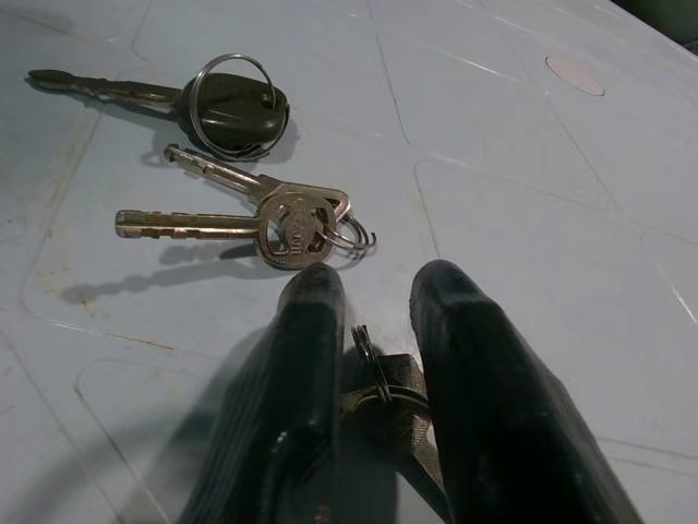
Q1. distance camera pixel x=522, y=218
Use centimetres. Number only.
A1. 16.9

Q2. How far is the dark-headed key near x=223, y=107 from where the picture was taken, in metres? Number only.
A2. 0.131

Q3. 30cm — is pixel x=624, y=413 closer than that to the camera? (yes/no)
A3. yes

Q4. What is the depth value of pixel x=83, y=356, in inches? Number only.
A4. 3.5

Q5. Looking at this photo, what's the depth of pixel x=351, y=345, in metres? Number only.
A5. 0.113

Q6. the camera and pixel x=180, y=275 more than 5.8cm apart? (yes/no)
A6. yes

